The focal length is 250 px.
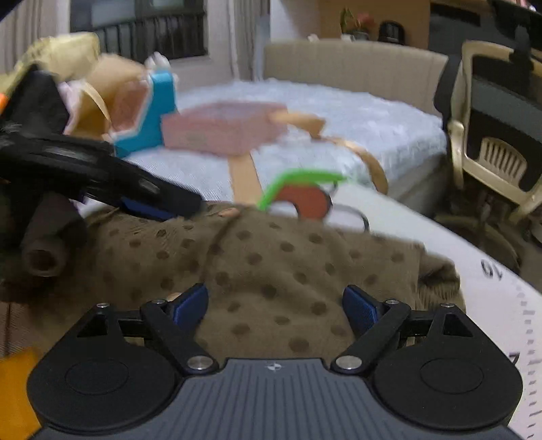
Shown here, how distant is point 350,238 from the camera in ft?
0.552

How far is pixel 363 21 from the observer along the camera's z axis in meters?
1.079

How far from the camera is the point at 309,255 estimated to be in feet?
0.512

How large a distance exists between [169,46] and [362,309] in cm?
259.6

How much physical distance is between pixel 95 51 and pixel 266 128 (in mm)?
812

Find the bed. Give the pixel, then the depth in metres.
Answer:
(339, 112), 0.740 metres

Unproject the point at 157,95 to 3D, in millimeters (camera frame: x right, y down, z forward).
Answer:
(-241, -276, 427)

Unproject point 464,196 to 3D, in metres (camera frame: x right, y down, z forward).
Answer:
(0.960, -0.167, 1.003)

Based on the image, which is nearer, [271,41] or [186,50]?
[271,41]

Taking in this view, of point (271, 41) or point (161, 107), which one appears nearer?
point (161, 107)

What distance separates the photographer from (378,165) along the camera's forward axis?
444mm

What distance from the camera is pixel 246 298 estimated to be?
13.8 cm

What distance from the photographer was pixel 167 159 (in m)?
0.426

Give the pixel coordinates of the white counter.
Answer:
(491, 305)

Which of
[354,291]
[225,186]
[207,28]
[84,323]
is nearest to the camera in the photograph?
[84,323]

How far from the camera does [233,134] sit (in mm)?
389

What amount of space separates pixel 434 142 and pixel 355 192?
0.576 m

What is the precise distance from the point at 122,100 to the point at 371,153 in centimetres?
56.3

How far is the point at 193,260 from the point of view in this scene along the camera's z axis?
15.6 centimetres
